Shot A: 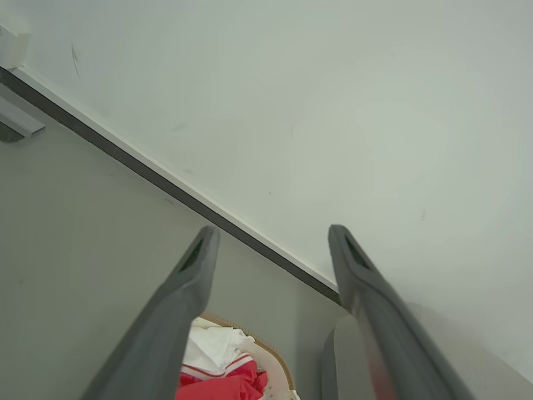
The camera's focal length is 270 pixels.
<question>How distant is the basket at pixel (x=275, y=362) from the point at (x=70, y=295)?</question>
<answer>approximately 15.3 inches</answer>
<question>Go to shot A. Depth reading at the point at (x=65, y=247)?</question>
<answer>approximately 20.3 inches</answer>
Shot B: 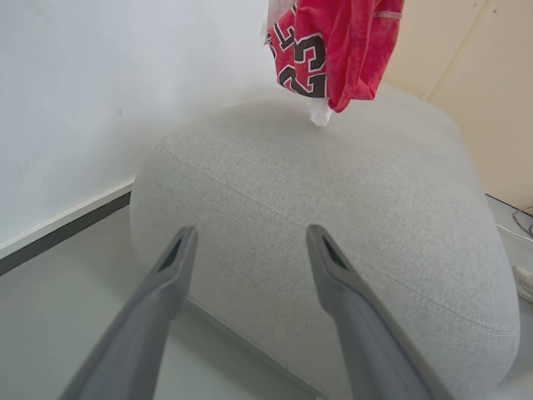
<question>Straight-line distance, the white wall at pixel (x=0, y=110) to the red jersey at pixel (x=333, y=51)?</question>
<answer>approximately 18.9 inches</answer>
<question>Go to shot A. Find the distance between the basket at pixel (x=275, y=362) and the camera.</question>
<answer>approximately 19.1 inches</answer>
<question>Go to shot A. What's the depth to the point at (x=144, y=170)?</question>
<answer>approximately 29.2 inches</answer>
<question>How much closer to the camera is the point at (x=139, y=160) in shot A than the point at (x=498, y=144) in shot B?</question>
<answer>26.5 inches</answer>
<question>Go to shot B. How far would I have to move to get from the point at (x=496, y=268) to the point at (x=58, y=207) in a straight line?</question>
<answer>approximately 29.2 inches</answer>
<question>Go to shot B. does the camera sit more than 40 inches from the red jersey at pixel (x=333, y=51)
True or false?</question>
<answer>false</answer>
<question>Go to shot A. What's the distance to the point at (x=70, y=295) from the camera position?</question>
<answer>approximately 18.5 inches</answer>
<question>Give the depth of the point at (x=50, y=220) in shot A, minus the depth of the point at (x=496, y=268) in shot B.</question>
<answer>7.2 inches</answer>
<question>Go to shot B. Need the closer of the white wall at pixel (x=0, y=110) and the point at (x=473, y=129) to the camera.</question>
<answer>the white wall at pixel (x=0, y=110)</answer>
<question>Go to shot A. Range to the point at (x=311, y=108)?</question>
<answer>approximately 24.2 inches</answer>
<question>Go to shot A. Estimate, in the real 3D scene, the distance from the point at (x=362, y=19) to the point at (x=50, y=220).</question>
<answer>approximately 28.3 inches</answer>
